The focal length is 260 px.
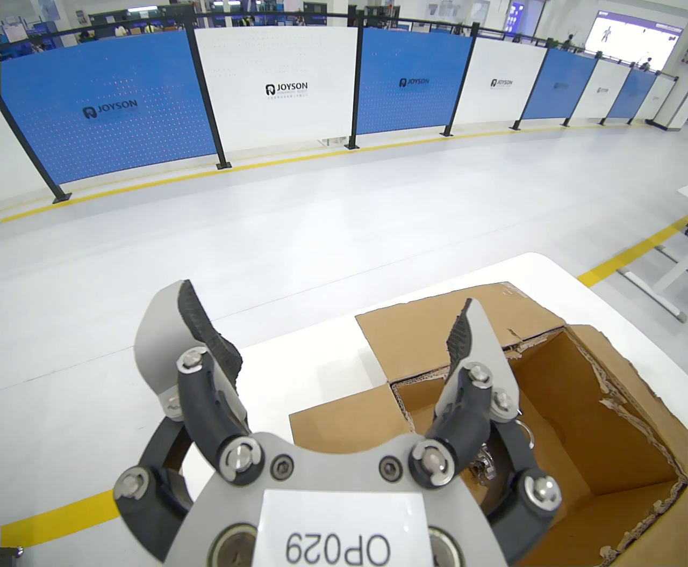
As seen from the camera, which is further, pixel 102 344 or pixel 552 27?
pixel 552 27

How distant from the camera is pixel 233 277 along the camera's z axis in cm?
151.5

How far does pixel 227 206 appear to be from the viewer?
2.006m

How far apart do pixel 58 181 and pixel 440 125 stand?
3.991 meters

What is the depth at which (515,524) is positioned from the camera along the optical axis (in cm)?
6.8

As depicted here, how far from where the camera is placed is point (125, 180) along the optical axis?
7.450 feet

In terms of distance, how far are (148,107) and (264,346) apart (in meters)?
2.471

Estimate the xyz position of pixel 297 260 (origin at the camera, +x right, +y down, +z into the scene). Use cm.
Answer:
(-22.7, -17.9, 162.5)

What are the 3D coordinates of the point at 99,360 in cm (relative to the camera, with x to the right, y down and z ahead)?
(-109.8, 33.4, 114.4)

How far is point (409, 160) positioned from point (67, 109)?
2937 millimetres

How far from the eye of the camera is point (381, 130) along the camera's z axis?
9.564ft

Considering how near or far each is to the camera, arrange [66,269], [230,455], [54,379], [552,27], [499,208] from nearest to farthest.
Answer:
[230,455], [54,379], [66,269], [499,208], [552,27]

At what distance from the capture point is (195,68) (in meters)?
1.874

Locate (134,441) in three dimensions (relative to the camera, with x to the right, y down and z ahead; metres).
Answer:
(-0.766, 0.583, 0.935)

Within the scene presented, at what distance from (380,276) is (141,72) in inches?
90.04

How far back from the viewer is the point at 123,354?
117.3cm

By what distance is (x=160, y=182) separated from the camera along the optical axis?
2254 millimetres

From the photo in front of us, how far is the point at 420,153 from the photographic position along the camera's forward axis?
2847 mm

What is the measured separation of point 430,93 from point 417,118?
10.96 inches

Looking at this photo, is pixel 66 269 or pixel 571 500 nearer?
pixel 571 500

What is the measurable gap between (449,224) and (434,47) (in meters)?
2.054

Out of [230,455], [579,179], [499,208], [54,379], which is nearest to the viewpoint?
[230,455]

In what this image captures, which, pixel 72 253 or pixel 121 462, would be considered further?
pixel 72 253
